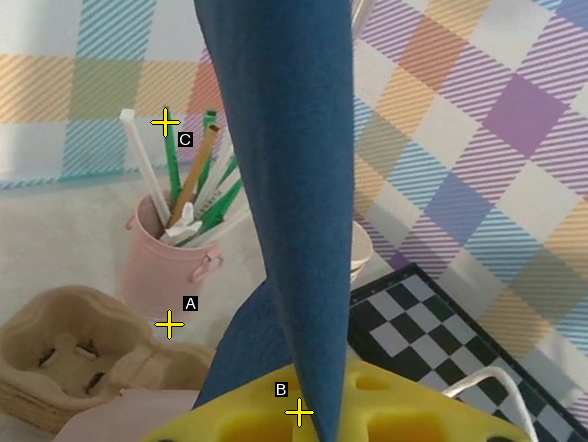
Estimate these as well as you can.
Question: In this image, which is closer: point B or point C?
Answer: point B

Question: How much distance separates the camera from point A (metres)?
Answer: approximately 0.554 m

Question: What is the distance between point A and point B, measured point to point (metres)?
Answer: approximately 0.510 m

